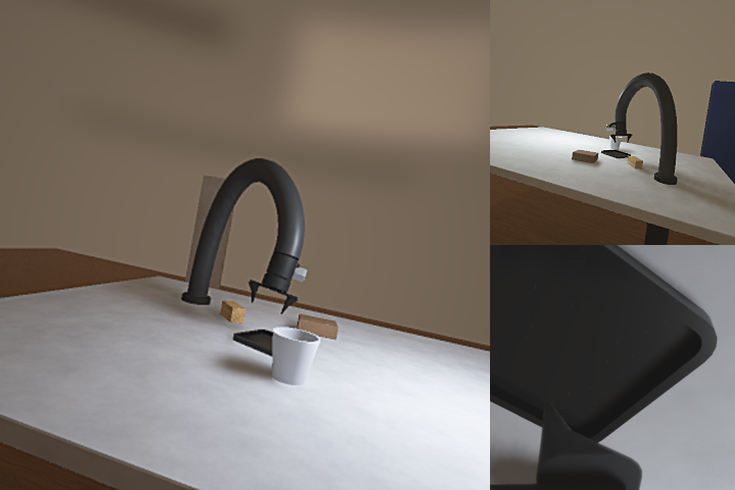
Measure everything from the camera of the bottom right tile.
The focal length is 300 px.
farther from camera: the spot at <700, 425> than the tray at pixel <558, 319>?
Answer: Yes.
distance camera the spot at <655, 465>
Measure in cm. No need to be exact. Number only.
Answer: 26
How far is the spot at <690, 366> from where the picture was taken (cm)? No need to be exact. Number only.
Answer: 18
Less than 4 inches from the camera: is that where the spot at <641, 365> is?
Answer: No.
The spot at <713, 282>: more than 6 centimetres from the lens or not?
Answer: Yes.
